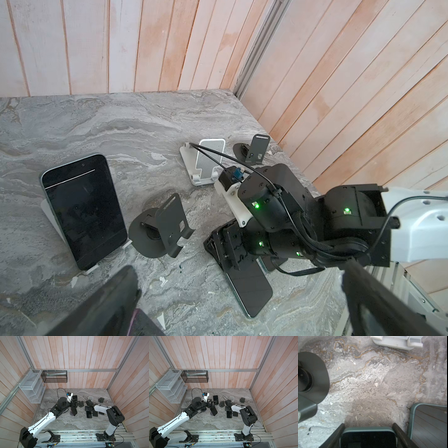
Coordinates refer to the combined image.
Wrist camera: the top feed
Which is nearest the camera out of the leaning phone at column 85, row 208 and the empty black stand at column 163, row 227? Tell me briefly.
Closer: the leaning phone
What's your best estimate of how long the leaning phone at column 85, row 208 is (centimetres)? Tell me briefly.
I'd say 14.3cm.
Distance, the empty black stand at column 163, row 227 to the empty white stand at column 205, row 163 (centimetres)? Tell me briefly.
approx 17.5cm
